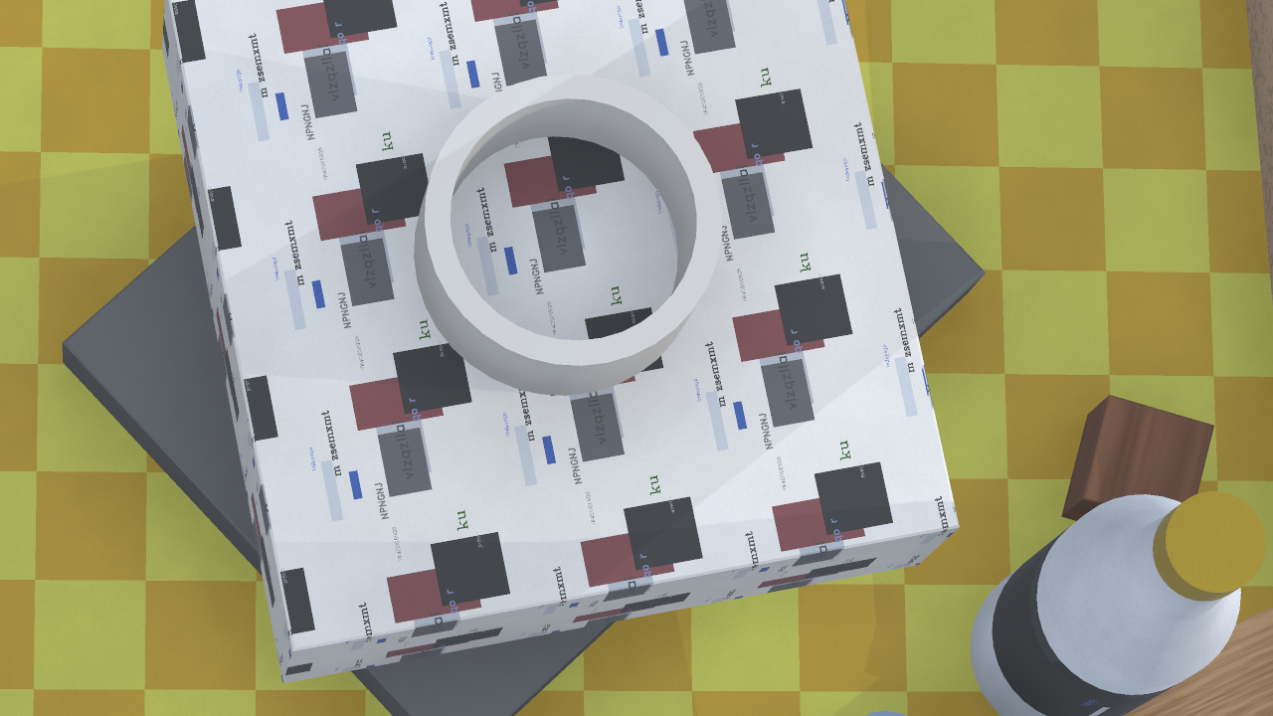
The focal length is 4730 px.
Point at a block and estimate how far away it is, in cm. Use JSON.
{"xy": [1136, 455], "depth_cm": 158.1}
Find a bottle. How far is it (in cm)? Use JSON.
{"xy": [1117, 606], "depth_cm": 143.5}
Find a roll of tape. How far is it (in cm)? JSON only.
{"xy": [612, 128], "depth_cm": 148.1}
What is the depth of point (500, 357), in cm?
145.2
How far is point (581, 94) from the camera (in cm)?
145.6
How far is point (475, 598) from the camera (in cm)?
147.0
